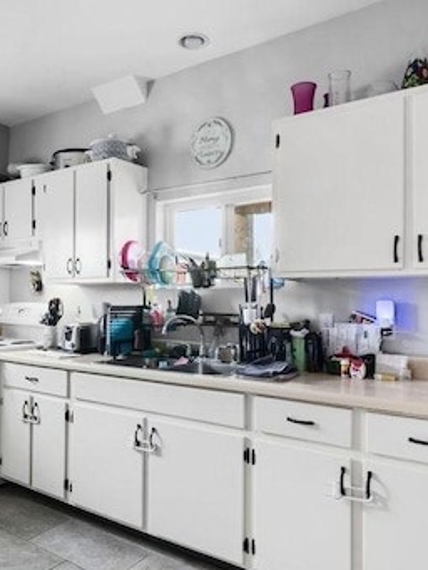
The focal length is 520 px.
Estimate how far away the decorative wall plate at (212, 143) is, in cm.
307.6
